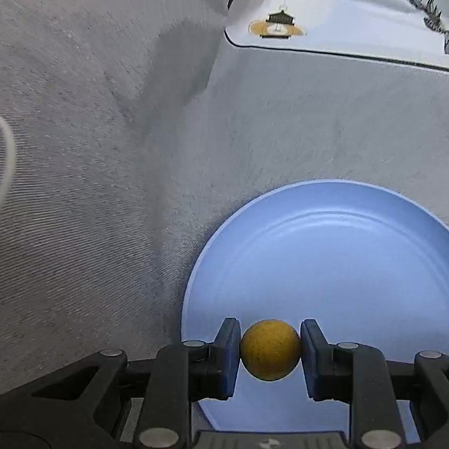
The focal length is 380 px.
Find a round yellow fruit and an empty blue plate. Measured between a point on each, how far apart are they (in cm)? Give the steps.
Round yellow fruit: at (270, 356), depth ≈ 12.3 cm
Empty blue plate: at (349, 253), depth ≈ 24.9 cm
Difference across the image ≈ 6.0 cm
Depth difference = 24.9 - 12.3 = 12.6 cm
Distance = √(difference across the image² + depth difference²) = √(6.0² + 12.6²) = 14.0 cm
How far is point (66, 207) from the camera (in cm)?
15.5
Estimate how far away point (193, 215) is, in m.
0.25
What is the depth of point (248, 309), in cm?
22.3
